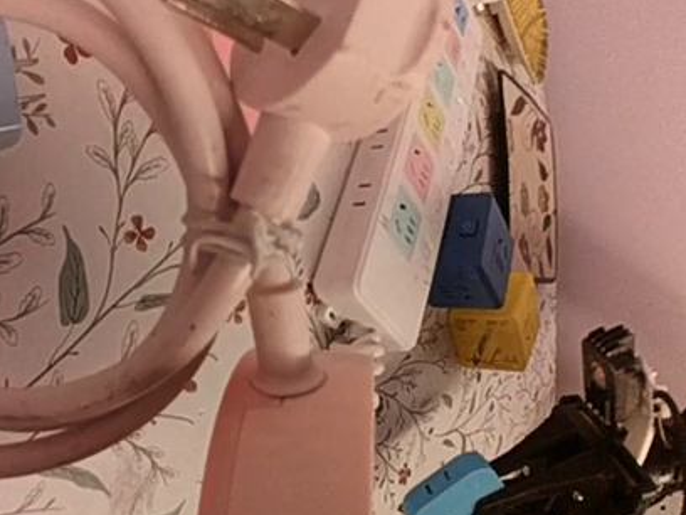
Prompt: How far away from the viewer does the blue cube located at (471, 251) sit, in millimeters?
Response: ~361 millimeters

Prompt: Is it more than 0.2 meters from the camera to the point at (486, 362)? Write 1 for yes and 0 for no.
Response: 1

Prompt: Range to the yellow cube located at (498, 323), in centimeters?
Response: ~43.1 centimeters

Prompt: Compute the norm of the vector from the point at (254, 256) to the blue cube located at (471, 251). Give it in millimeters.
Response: ~293 millimeters

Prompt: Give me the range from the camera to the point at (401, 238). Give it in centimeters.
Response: ~32.7 centimeters

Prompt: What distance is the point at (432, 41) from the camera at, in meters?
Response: ~0.077 meters

